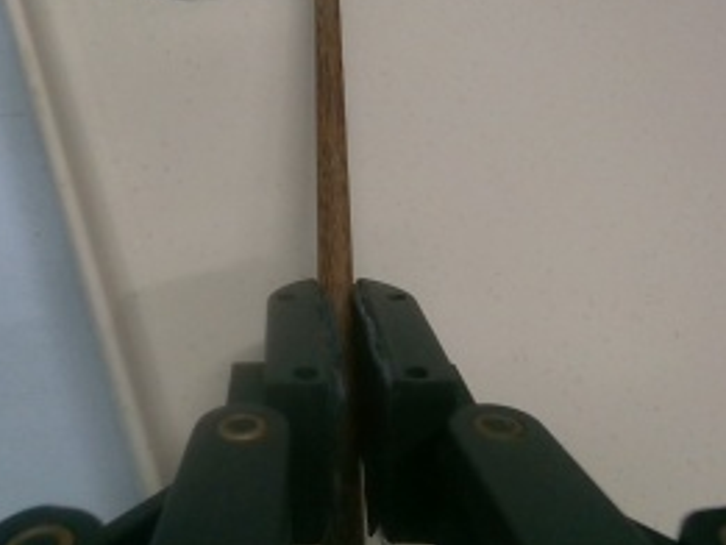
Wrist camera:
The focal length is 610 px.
Looking through the camera, point (510, 26) is about 176 millimeters away.
Looking through the camera, point (26, 70) is about 118 millimeters away.
Looking through the camera, point (240, 168) is about 129 millimeters away.
Looking through the camera, point (299, 198) is about 131 millimeters away.
Looking through the camera, point (321, 18) is about 148 millimeters away.
Looking through the camera, point (638, 65) is about 190 millimeters away.
The z-distance from the camera to point (329, 293) is 103 millimeters.
The actual distance between point (329, 293) and point (510, 26) is close to 112 millimeters.
